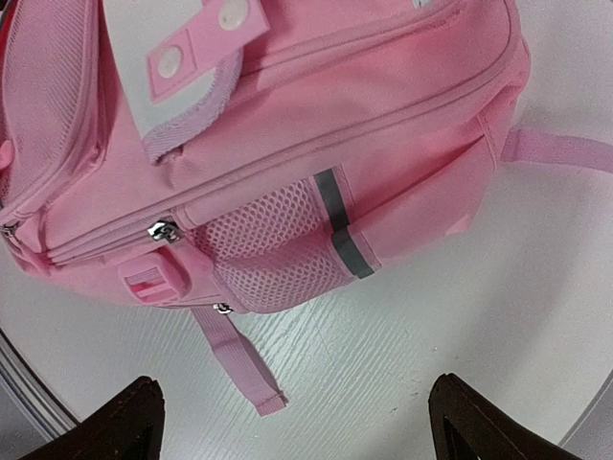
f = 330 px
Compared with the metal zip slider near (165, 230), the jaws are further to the right in the image.
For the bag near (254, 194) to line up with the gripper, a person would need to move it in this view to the right.
